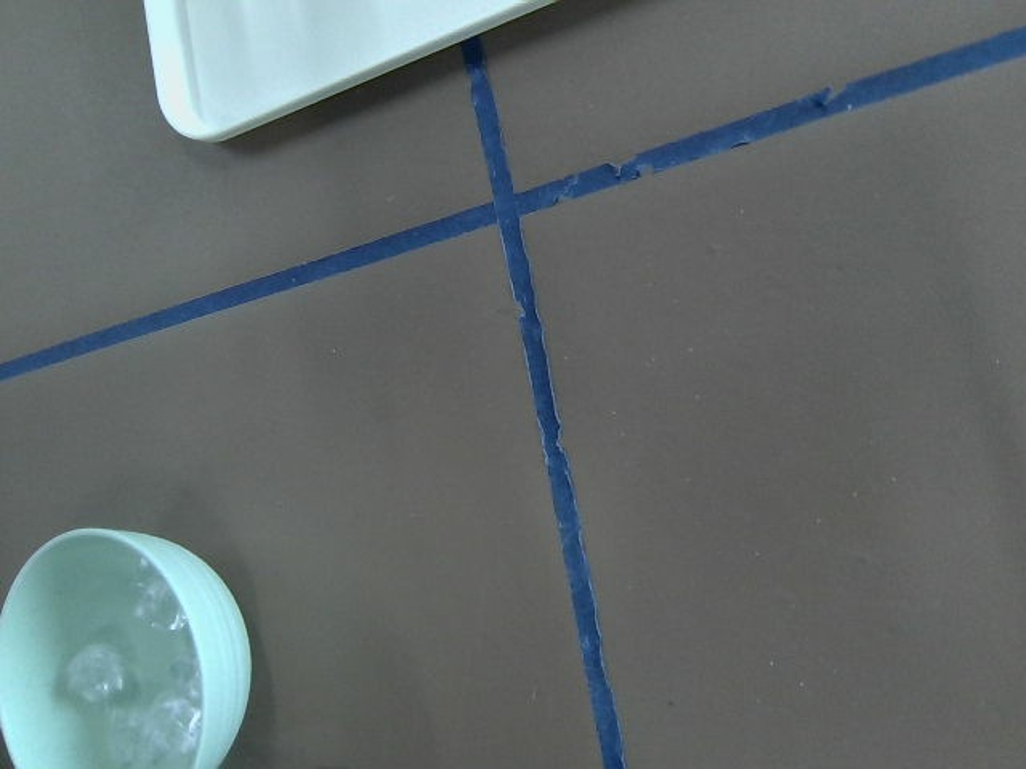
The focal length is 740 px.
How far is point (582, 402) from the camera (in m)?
0.31
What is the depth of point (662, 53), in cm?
29.9
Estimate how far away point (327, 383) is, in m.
0.35
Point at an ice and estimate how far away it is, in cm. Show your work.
Pixel: (93, 673)
Opposite edges: (82, 649), (108, 701)
Size in the image = √((108 − 82)² + (701 − 649)²) = 58 px
Physical size ≈ 2.9 cm
Depth = focal length × physical size ÷ size in the image = 740 × 2.9 ÷ 58 = 37.0 cm
